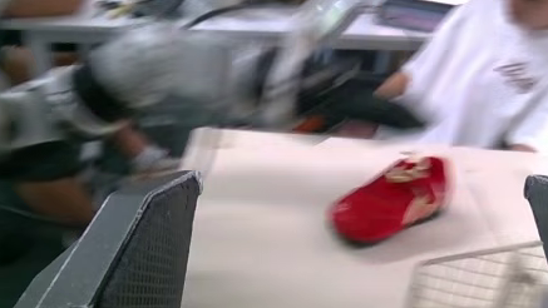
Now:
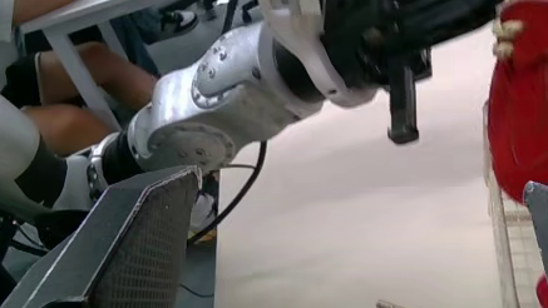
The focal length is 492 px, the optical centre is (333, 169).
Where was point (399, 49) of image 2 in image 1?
moved
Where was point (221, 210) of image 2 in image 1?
hidden
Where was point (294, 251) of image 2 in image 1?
out of view
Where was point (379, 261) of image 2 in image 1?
out of view
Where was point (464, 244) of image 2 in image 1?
out of view
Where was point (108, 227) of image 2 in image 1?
on the gripper
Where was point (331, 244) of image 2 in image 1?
out of view
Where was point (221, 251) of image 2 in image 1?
out of view
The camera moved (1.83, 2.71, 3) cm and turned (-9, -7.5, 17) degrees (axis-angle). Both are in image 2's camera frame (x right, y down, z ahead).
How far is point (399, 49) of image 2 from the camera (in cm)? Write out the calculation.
Match in image 1: it moved, so can't triangulate
Depth by eye: about 24.5 cm
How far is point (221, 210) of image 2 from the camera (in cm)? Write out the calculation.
Match in image 1: hidden, so can't triangulate
Depth by eye: about 44.4 cm
